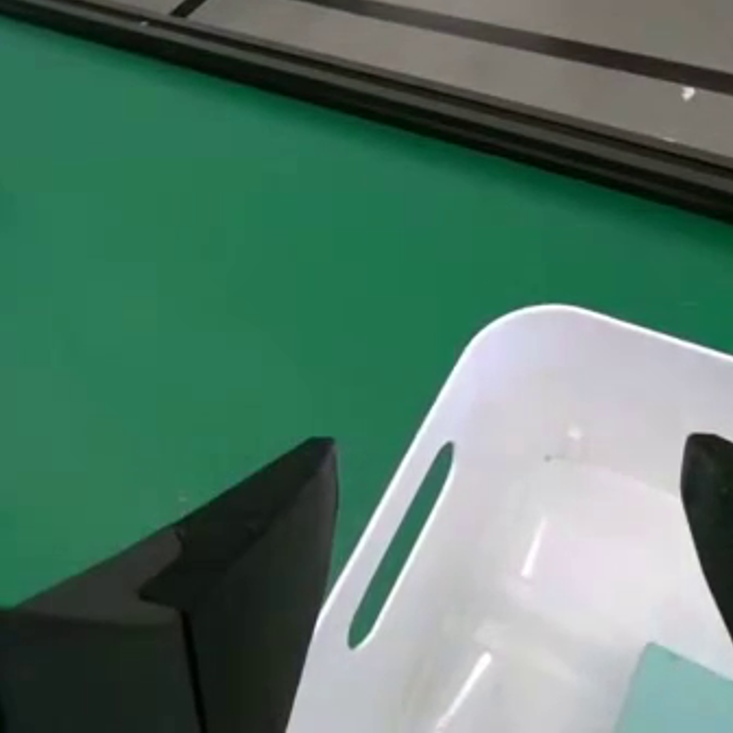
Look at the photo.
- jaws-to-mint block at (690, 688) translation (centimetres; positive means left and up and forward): (-5.6, -9.4, 4.5)
